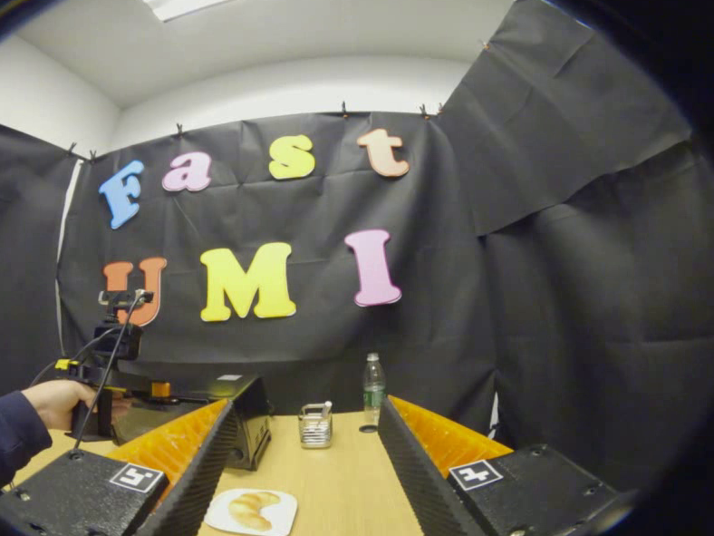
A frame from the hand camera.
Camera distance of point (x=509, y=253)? 90.4 centimeters
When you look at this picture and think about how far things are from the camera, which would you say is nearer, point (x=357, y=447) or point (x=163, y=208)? point (x=357, y=447)
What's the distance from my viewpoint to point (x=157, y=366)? 84.2 centimeters
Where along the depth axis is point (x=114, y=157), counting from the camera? 104.6 centimeters
